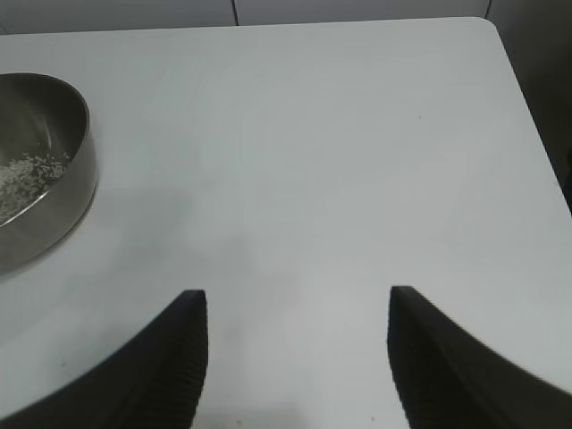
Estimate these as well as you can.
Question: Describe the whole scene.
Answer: A plain, light-coloured surface fills most of the view, with a darker area beyond its right edge. A round grey container, cut off by the left edge of the photo, has something speckled and pale inside. Two blurry dark gripper fingers reach in from the bottom.

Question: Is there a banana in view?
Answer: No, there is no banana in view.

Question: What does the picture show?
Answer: It shows a pale, mostly empty flat surface with part of a round grey container at the left edge and two dark gripper fingers at the bottom.

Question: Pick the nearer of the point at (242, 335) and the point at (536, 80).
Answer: the point at (242, 335)

